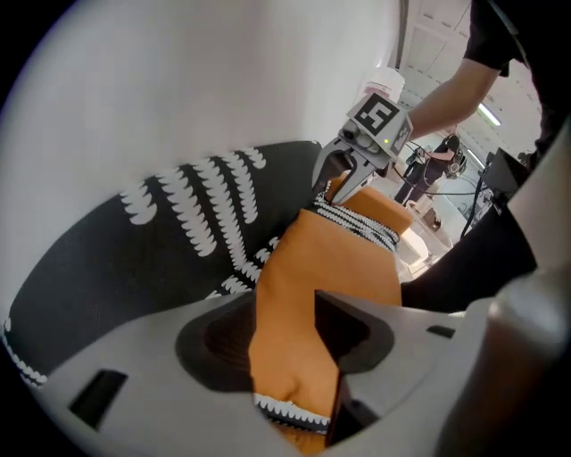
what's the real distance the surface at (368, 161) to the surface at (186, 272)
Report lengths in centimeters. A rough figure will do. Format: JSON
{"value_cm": 40}
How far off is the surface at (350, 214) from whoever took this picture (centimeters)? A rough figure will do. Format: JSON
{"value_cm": 66}
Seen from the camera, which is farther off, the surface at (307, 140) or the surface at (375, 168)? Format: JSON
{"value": "surface at (307, 140)"}
